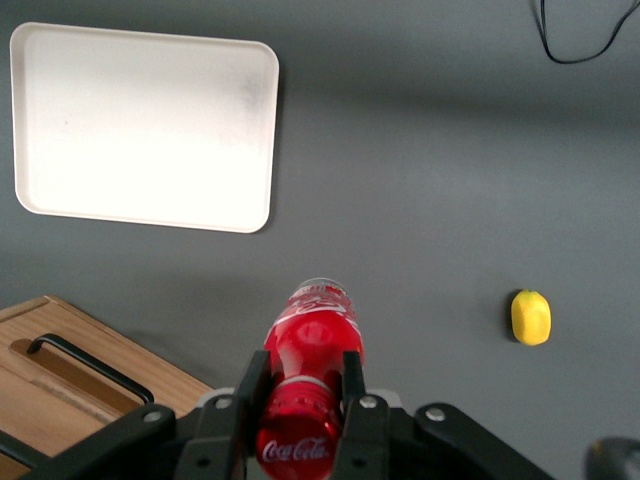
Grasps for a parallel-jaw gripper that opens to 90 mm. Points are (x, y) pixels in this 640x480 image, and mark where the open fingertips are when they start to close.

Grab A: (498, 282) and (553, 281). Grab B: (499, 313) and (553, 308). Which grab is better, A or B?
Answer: B

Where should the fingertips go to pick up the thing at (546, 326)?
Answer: [[516, 342], [533, 286]]

